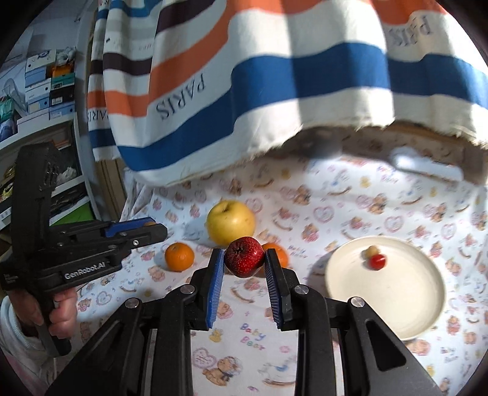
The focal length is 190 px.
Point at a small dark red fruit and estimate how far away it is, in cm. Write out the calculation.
Position in the image: (244, 256)
Endpoints: (229, 271), (259, 242)
Size in pixels = sqrt((259 - 229)**2 + (271 - 242)**2) = 42 px
True size ~ 2.8 cm
Distance from the camera = focal length * true size / size in pixels = 190 * 2.8 / 42 = 12.7 cm
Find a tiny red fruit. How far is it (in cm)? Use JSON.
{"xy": [377, 261], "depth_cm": 21.4}
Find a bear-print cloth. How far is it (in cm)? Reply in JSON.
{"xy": [253, 332], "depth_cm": 17.6}
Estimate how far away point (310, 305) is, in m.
0.067
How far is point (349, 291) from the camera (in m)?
0.201
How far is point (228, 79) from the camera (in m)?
0.220
